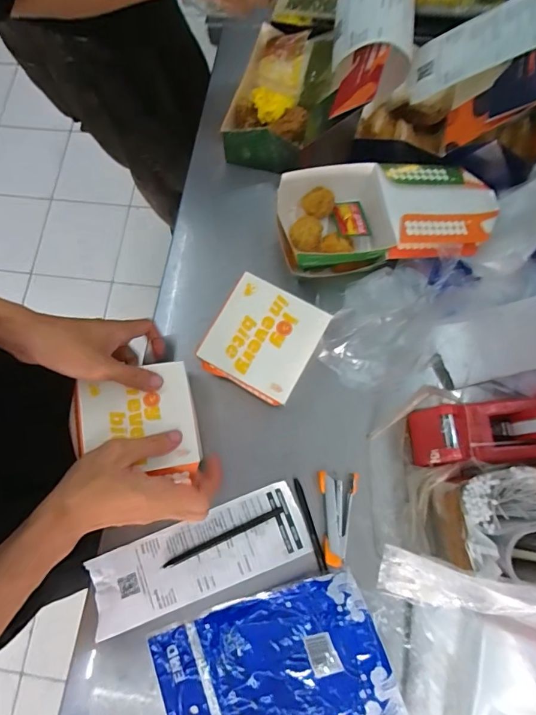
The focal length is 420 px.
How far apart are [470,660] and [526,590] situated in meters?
0.114

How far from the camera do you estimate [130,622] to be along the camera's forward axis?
437 mm

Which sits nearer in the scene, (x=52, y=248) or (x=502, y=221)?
(x=502, y=221)

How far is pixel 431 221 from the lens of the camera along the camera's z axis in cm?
45.6

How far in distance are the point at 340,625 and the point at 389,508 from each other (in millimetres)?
123

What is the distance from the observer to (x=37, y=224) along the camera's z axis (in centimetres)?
161.3

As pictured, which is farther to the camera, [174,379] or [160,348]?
[160,348]

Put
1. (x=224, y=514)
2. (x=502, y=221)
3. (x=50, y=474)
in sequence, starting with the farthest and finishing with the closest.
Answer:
(x=502, y=221) > (x=224, y=514) > (x=50, y=474)

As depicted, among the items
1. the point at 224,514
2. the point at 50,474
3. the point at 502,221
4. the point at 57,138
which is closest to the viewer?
the point at 50,474

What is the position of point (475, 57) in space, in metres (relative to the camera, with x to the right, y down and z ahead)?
(0.222, -0.321, 0.456)

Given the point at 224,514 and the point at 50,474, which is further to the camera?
the point at 224,514

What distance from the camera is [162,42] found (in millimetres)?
796

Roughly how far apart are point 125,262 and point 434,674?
4.915 ft

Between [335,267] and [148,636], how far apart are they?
0.439 m

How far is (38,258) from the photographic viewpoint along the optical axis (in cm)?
156.8

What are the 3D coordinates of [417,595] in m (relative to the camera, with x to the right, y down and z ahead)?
(0.143, 0.228, 0.407)

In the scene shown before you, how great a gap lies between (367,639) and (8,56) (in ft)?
8.171

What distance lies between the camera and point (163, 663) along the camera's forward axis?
425 millimetres

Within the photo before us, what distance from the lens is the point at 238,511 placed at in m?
0.457

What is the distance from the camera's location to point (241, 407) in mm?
487

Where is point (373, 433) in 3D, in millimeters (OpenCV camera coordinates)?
(116, 84, 467)

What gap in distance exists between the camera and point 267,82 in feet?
1.782

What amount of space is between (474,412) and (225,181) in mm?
412
